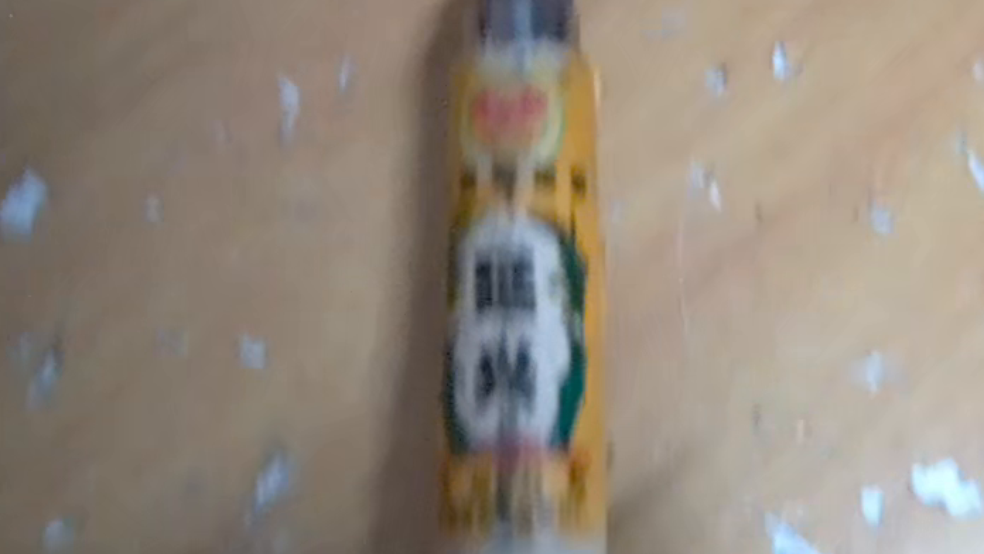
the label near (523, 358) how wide 2.1 centimetres
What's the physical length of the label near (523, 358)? 6.1 centimetres
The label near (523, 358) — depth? 12.3 centimetres
